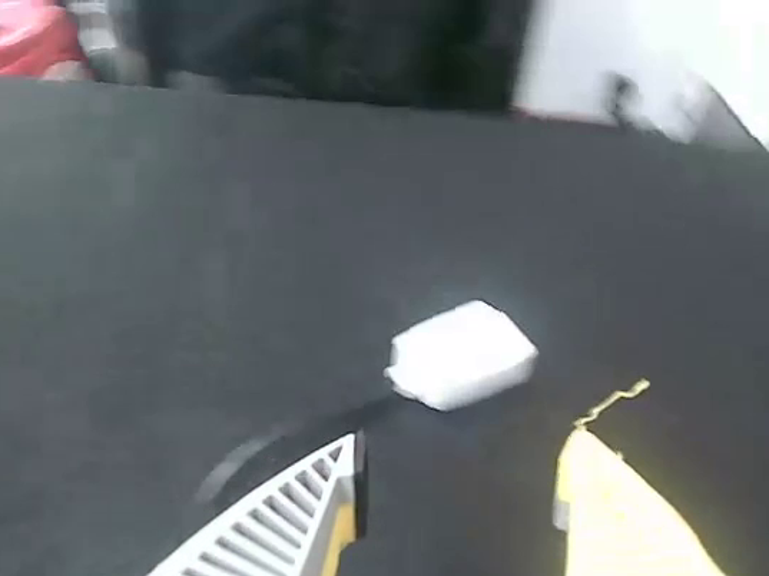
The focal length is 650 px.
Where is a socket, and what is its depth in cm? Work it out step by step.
Position in the image: (460, 354)
Edge pixels: (393, 387), (520, 331)
Apparent span = sqrt((520 - 393)^2 + (387 - 331)^2) = 139 px
True span ≈ 6.2 cm
Depth = focal length * true span / apparent span = 650 * 6.2 / 139 = 29.0 cm
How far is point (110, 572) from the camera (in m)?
0.223
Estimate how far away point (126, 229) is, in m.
0.336
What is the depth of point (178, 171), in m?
0.372
